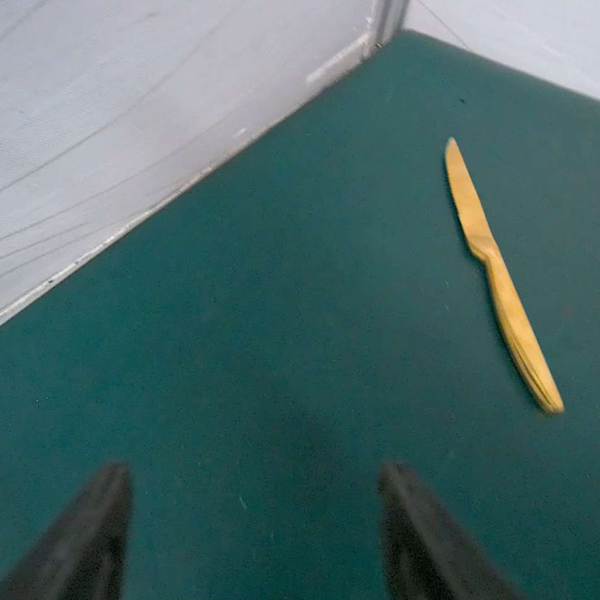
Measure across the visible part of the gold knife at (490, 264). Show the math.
Physical size ≈ 19.6 cm
Endpoints: (445, 154), (551, 413)
Size in pixels = √((551 - 445)² + (413 - 154)²) = 280 px
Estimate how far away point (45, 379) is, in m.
0.238
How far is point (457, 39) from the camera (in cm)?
48.5
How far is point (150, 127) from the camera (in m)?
0.326
